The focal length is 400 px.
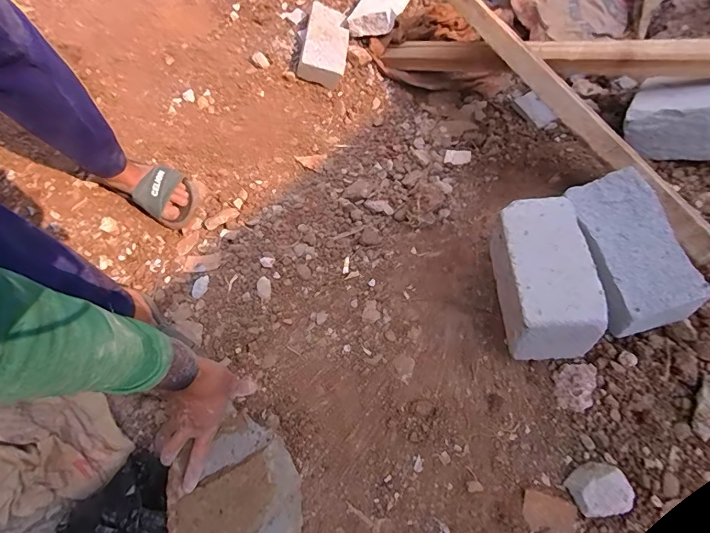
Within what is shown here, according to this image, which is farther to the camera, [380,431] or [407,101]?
[407,101]

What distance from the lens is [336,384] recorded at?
2.194 ft

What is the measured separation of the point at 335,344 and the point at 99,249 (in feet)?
1.85

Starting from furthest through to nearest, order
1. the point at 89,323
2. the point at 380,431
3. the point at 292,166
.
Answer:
the point at 292,166
the point at 380,431
the point at 89,323

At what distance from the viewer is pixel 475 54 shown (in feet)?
2.95

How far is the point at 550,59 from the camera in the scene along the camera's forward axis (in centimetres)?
82.2

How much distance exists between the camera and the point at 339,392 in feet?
2.17

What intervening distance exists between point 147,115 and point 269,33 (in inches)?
14.69

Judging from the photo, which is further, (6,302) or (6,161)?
(6,161)

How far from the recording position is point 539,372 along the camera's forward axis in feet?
1.98

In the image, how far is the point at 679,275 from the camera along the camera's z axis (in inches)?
20.79

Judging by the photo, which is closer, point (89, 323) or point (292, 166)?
point (89, 323)

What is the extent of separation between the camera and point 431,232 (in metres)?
0.82

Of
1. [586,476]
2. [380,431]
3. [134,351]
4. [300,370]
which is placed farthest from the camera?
[300,370]

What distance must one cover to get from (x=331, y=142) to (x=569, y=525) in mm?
818

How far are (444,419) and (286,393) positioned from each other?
0.853 ft

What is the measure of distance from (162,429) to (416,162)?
72.6 centimetres

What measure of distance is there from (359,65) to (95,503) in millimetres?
1015

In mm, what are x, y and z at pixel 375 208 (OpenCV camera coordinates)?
(43, -122, 842)

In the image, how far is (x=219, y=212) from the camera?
0.87m

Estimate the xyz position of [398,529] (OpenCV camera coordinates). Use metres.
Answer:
(0.057, 0.347, 0.539)

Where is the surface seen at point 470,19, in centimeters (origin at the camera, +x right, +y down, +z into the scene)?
(22.4, -47.8, 77.2)

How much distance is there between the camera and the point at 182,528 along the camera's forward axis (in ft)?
1.65
